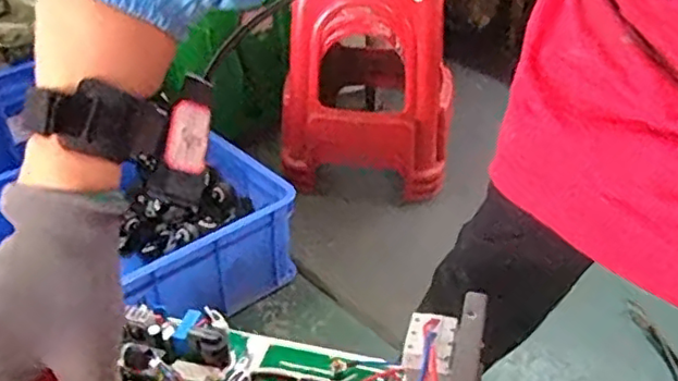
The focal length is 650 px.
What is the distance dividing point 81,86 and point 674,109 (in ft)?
1.365

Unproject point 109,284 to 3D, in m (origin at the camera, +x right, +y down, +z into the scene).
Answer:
(-0.117, 0.049, 0.335)

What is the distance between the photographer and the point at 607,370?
105.0cm

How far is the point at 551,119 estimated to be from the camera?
0.571m

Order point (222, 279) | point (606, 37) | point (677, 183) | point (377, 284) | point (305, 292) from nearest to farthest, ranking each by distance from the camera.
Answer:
point (677, 183)
point (606, 37)
point (222, 279)
point (305, 292)
point (377, 284)

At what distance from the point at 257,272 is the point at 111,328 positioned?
33.94 inches

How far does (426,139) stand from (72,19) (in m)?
1.150

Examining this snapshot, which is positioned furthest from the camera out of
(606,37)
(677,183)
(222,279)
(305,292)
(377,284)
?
(377,284)

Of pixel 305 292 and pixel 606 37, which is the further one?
pixel 305 292

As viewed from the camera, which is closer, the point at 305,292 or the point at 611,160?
the point at 611,160

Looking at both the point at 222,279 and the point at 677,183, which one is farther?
the point at 222,279

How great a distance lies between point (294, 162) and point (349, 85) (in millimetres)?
382

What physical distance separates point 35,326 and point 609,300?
106.6 centimetres

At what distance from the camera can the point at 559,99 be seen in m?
0.556

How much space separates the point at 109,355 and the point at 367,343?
882 mm

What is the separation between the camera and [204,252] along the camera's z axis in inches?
43.25

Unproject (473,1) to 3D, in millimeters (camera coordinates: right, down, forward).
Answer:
(400, -545, 1973)

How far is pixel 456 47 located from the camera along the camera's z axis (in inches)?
77.67

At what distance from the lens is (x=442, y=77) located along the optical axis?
4.631 feet

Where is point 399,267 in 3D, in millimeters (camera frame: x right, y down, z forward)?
(156, 199, 1636)

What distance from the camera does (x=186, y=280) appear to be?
3.557ft

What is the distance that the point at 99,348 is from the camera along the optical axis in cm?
33.0

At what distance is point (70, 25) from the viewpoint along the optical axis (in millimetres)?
336
